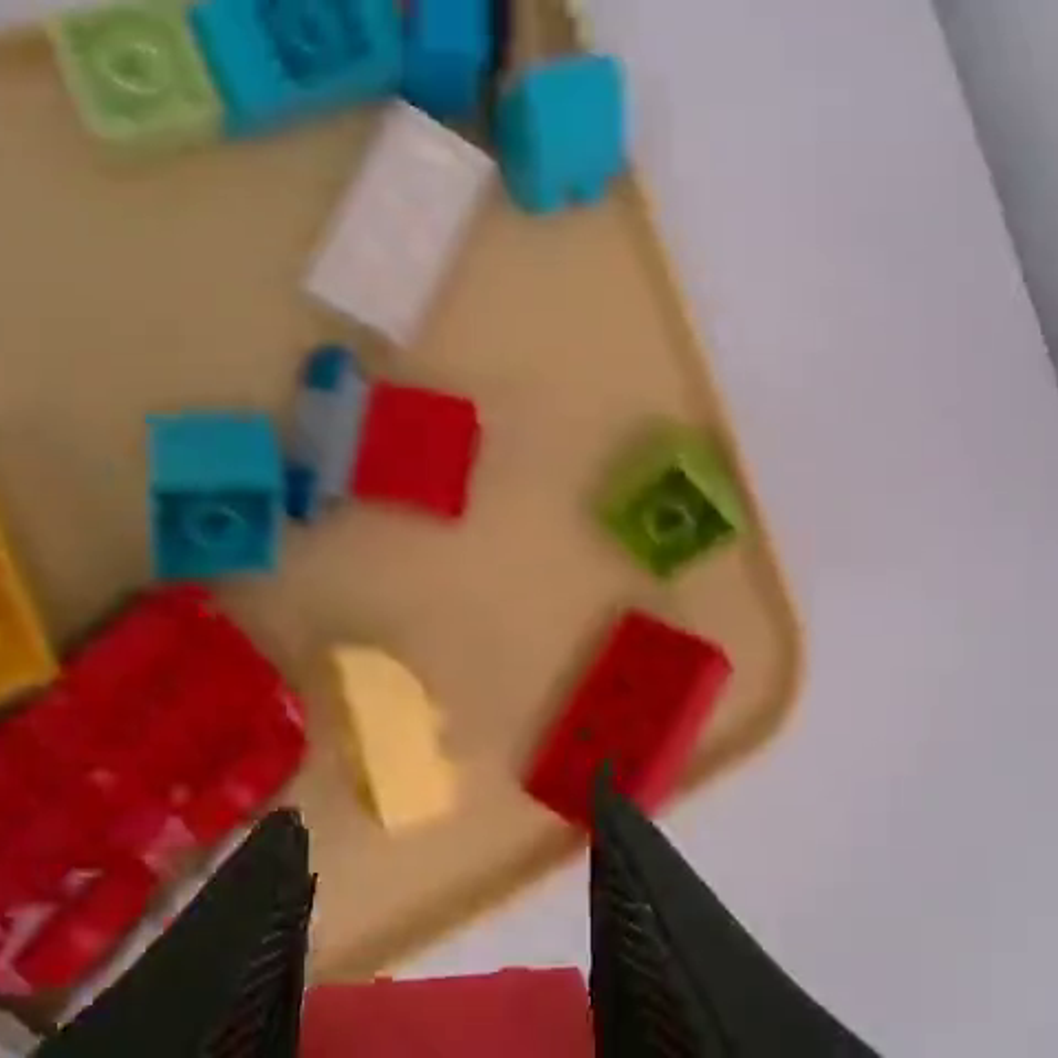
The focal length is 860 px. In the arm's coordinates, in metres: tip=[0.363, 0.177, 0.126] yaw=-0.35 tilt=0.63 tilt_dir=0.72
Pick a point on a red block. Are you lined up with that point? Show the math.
Red block: at (446, 1019)
Where the gripper would land, going straight down: (283, 721)
Error right in the image: about -0.003 m
Error up in the image: about -0.015 m
Image right, in the arm's axes = (cos(yaw), sin(yaw)) = (cos(-0.35), sin(-0.35)) = (0.939, -0.343)
Image up, in the arm's axes = (-sin(yaw), cos(yaw)) = (0.343, 0.939)
Move = error right * image right + error up * image up = -0.003 * (0.939, -0.343) + (-0.015) * (0.343, 0.939) = (-0.008, -0.013) m
Target = tip + move = (0.363, 0.177) + (-0.008, -0.013) = (0.355, 0.164) m
Length of the move = sqrt((-0.008)^2 + (-0.013)^2) = 0.015 m
Lined up (within 0.02 m)? 0.015 < 0.02, so yes
